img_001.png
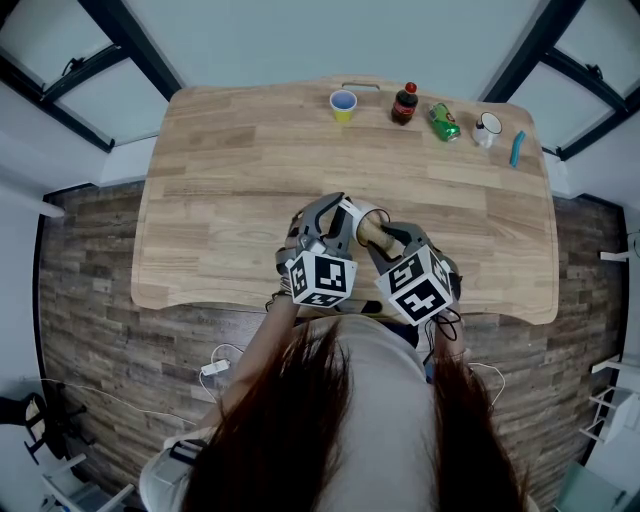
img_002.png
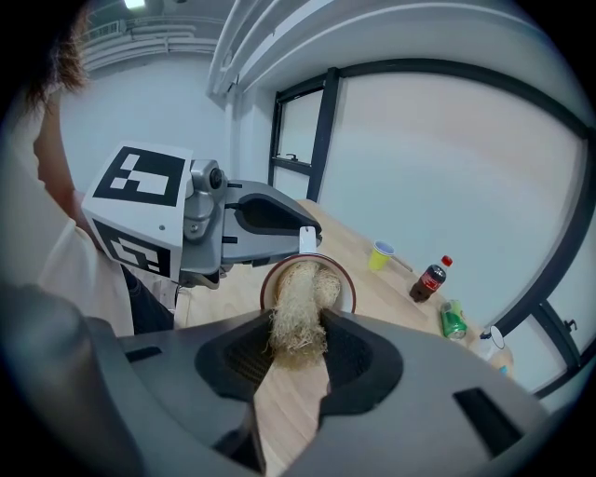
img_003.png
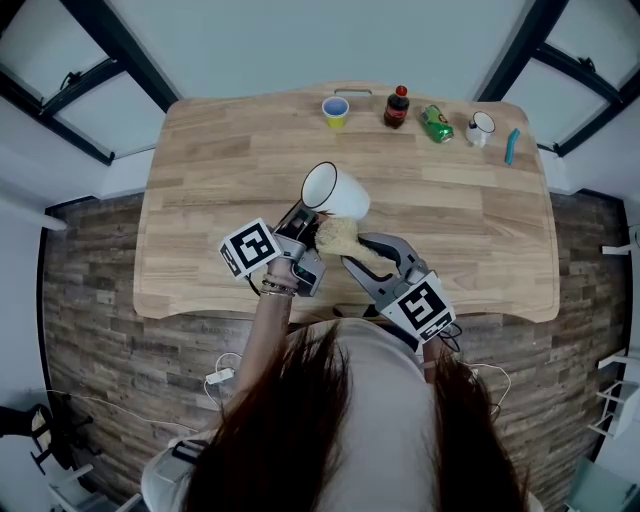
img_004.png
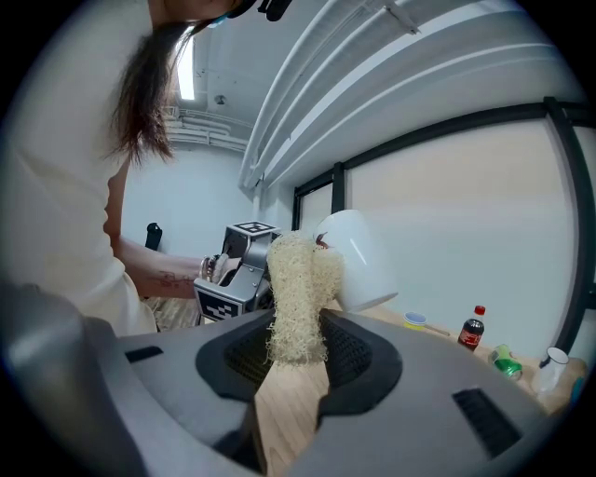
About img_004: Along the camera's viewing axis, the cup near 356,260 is 4.9 inches out.
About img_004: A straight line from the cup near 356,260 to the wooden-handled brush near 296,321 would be 2.9 inches long.
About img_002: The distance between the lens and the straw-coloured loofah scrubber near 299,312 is 3.8 inches.
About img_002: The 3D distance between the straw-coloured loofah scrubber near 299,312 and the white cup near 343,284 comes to 1.7 inches.
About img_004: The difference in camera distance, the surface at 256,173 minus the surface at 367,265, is 78.6 inches.
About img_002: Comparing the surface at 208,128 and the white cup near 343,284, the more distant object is the surface at 208,128.
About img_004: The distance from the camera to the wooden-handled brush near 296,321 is 3.7 inches.
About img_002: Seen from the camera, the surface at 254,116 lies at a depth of 53.7 inches.
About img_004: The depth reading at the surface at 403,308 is 29.1 inches.
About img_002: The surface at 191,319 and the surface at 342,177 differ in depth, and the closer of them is the surface at 191,319.
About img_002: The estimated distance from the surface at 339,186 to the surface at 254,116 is 56.2 inches.
